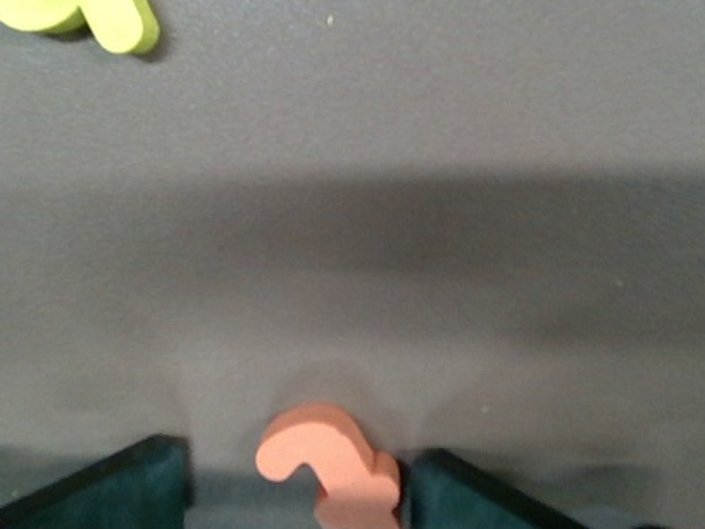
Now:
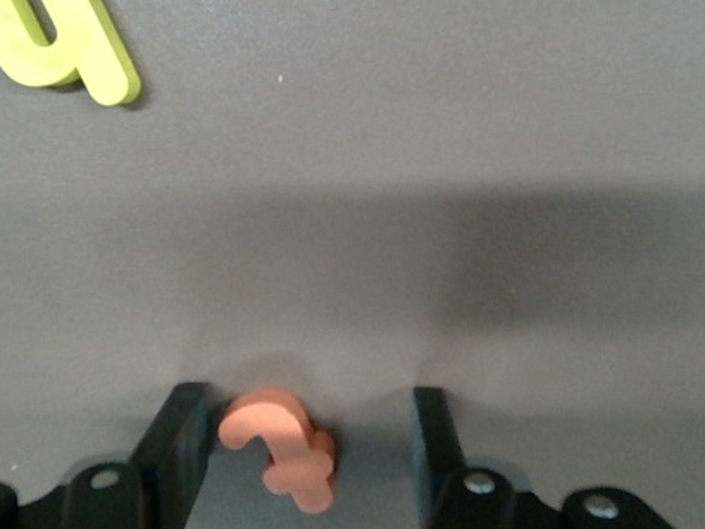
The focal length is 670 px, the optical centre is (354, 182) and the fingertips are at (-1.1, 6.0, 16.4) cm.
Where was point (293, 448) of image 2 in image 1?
[349, 476]
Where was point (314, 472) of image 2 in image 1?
[376, 504]
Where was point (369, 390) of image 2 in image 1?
[438, 403]
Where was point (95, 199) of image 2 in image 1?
[106, 171]
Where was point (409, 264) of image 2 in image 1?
[487, 250]
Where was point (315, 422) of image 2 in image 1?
[374, 443]
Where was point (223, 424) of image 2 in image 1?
[261, 450]
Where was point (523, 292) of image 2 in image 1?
[630, 284]
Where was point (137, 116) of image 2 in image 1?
[155, 69]
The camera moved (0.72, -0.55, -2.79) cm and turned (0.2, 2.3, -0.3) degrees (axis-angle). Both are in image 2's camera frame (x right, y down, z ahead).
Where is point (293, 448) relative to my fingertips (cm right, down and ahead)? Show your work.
Match in image 1: (349, 476)
Lens distortion: small
Without the rotation = (349, 476) rotated by (-0.2, -2.3, 0.3) degrees = (321, 479)
Disparity in y = 479 - 448 = 31 px
Pixels from centre = 479 - 182 = 297 px
Depth = (focal length * move down - pixels from centre * move ahead) / disparity = (670 * (-0.55) - 297 * (-2.79)) / 31 = (-368.5 - (-828.63)) / 31 = 460.13 / 31 = 14.8 cm
Right of the camera = (x - centre x) * depth / focal length = (293 - 354) * 14.8 / 670 = -1.3 cm
Down from the camera = (y - centre y) * depth / focal length = (448 - 182) * 14.8 / 670 = 5.9 cm
From the fingertips = (right, down, depth) - fingertips = (-1.3, 5.9, 14.8) - (-1.1, 6.0, 16.4) = (-0.2, -0.1, -1.6) cm
Between the fingers? yes
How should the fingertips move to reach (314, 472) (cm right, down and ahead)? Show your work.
Match in image 1: (376, 504)
Lens distortion: small
Without the rotation = (376, 504) rotated by (-0.2, -2.3, 0.3) degrees = (347, 507)
Disparity in y = 507 - 472 = 35 px
Pixels from centre = 507 - 182 = 325 px
Depth = (focal length * move down - pixels from centre * move ahead) / disparity = (670 * (-0.55) - 325 * (-2.79)) / 35 = (-368.5 - (-906.75)) / 35 = 538.25 / 35 = 15.4 cm
Right of the camera = (x - centre x) * depth / focal length = (314 - 354) * 15.4 / 670 = -0.9 cm
Down from the camera = (y - centre y) * depth / focal length = (472 - 182) * 15.4 / 670 = 6.7 cm
From the fingertips = (right, down, depth) - fingertips = (-0.9, 6.7, 15.4) - (-1.1, 6.0, 16.4) = (0.2, 0.7, -1.0) cm
Between the fingers? yes
